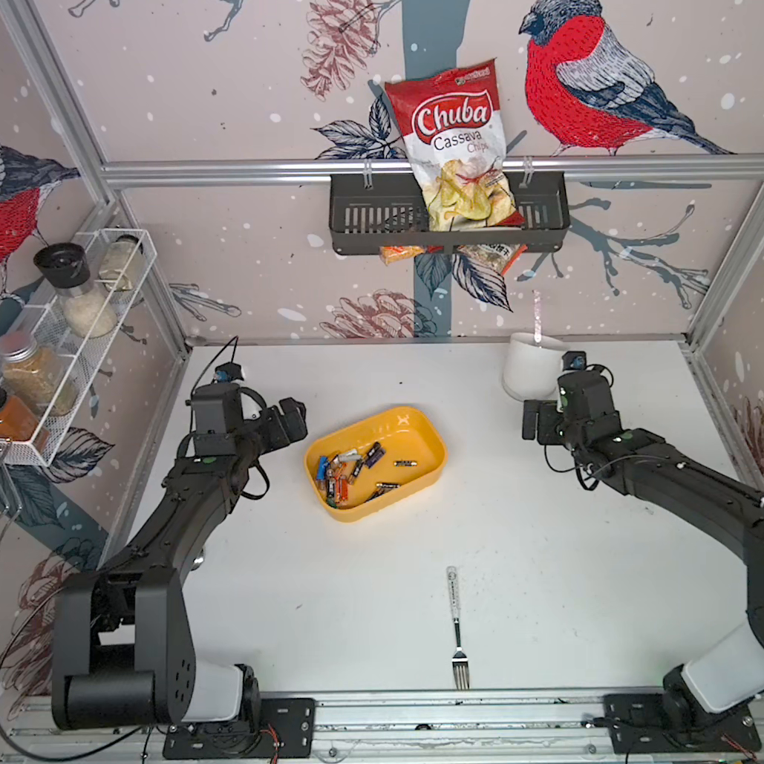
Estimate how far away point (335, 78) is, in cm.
87.2
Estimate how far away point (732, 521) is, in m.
0.510
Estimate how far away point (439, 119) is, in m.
0.831
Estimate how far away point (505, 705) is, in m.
0.775
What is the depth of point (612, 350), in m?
1.256
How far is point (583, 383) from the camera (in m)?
0.705
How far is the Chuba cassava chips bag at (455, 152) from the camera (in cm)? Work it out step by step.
Edge pixels: (441, 71), (469, 232)
Physical span: about 24.7 cm
Span in pixels = sqrt((469 - 441)^2 + (232 - 71)^2) = 163 px
Focal length: about 540 px
Depth = focal length * physical span / span in pixels = 540 * 24.7 / 163 = 81.8 cm
